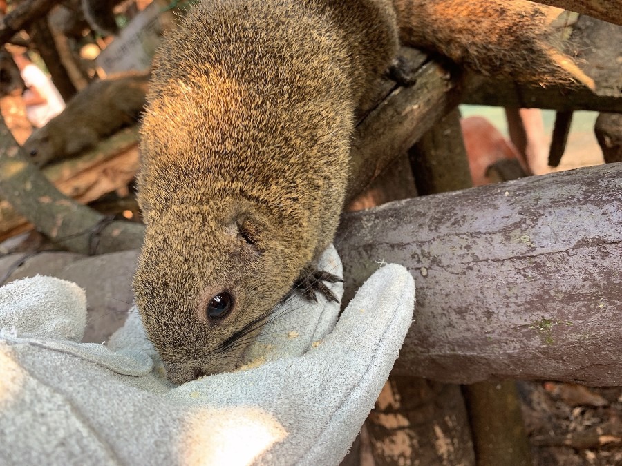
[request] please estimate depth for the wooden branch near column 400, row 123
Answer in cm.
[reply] 52.1
